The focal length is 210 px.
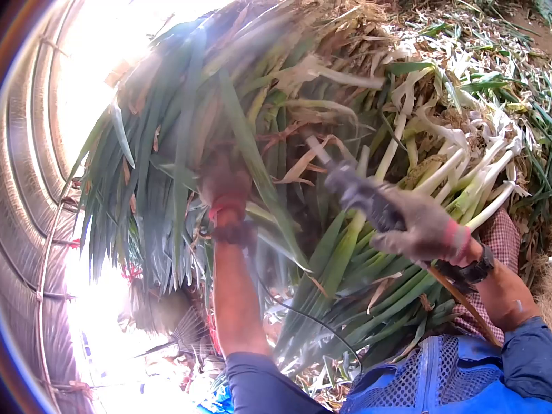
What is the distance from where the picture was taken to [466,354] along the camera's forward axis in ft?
0.47

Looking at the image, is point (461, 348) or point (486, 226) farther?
point (486, 226)

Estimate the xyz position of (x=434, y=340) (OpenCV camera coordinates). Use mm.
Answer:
(205, 184, 180)

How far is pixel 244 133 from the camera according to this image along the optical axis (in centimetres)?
39.7

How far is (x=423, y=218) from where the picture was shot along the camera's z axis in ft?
0.68

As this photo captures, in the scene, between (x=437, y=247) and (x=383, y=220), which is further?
(x=383, y=220)

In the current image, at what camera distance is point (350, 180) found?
0.946 ft

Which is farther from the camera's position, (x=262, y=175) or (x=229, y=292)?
(x=262, y=175)

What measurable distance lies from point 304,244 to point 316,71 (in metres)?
0.43

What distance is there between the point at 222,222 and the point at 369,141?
17.34 inches

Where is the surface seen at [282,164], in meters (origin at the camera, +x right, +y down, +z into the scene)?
(0.013, -0.093, 0.459)

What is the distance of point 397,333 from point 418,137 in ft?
1.82

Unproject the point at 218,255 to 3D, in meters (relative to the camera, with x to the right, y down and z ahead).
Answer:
(-0.093, 0.077, 0.324)

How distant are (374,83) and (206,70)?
0.45m

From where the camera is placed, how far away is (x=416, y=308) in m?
0.31

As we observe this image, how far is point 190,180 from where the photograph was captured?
436 mm

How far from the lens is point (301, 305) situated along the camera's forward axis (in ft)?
1.45

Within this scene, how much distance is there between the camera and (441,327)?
262mm

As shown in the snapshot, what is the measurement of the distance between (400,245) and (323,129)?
393 mm

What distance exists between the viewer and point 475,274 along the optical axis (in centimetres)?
16.9

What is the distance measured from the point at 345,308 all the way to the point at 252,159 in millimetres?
373
